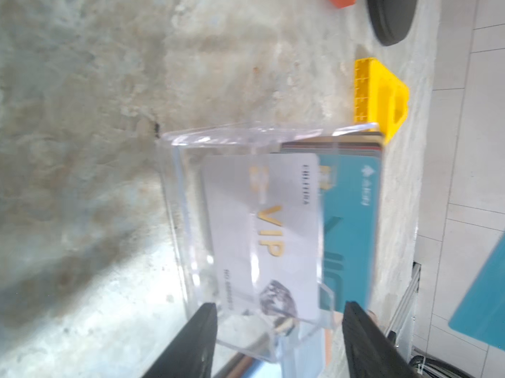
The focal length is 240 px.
Pointing the fingers straight at the yellow plastic D-shaped block near (382, 94) calls for a shift of 11.4 centimeters to the right and 4.3 centimeters up.
The gap between the jaw tips and the card near (276, 278) is about 2.9 centimeters.
The depth of the yellow plastic D-shaped block near (382, 94) is 26.1 centimeters.
